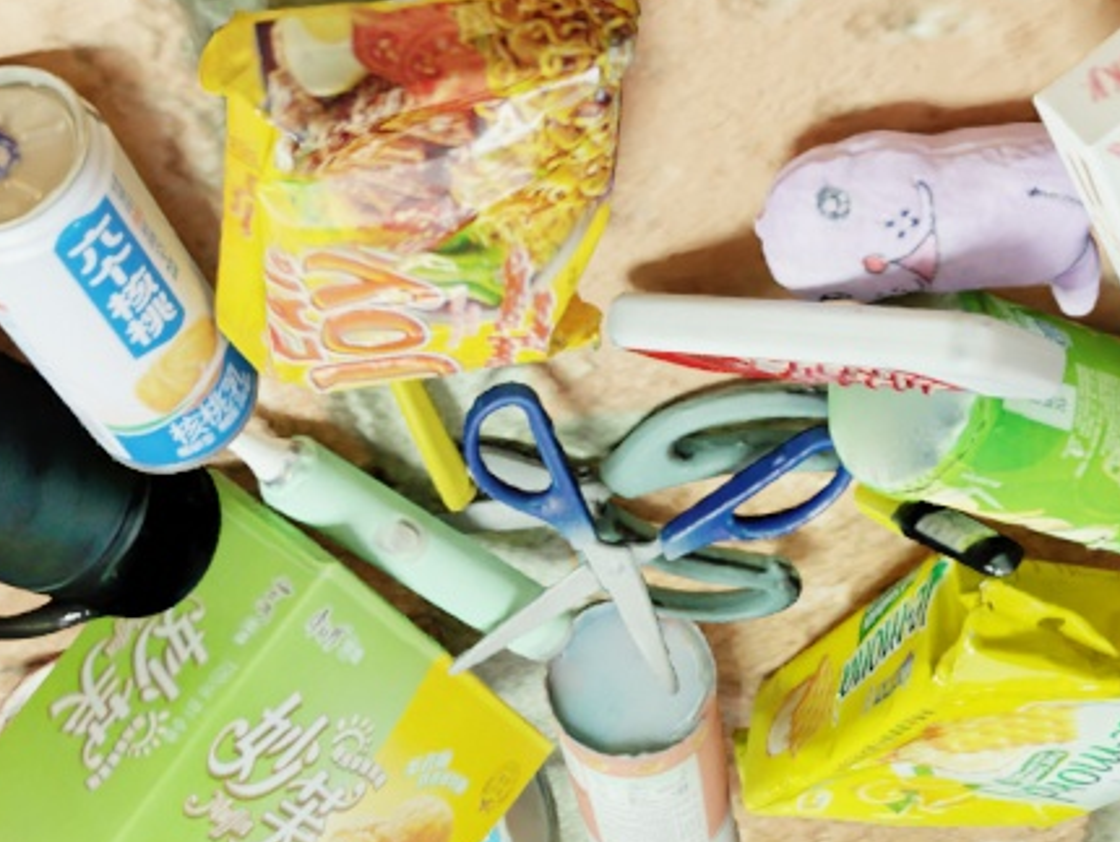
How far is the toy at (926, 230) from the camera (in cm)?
68.2
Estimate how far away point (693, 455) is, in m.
0.851
